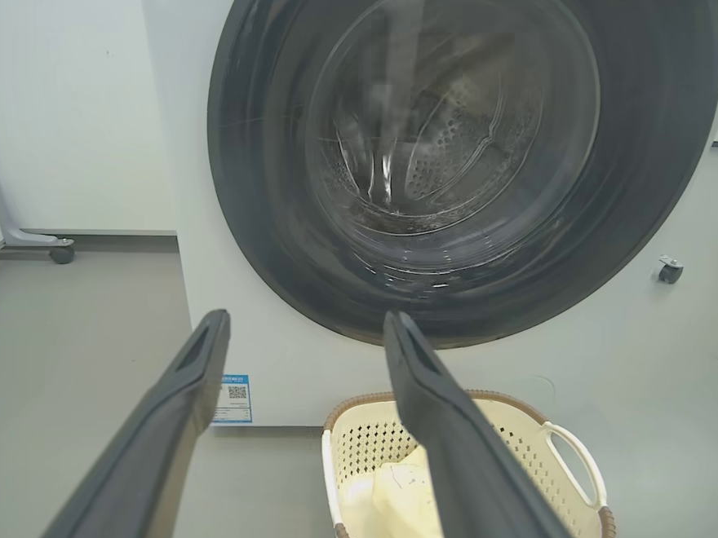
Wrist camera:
With the point at (347, 61) set to zero depth, the point at (9, 263) sits at 61.6 centimetres.
Of the two, the point at (50, 224) and the point at (504, 77), the one nearest the camera is the point at (504, 77).
As for the point at (257, 416) and the point at (298, 266), the farther away is the point at (257, 416).
Going straight from the point at (298, 266) to the point at (347, 61) covers 21.4 centimetres.
From the point at (257, 416) to the point at (9, 263) it is 96.3 centimetres.
The distance separating the point at (504, 77) and the point at (404, 41) is roughly 11.4 centimetres.
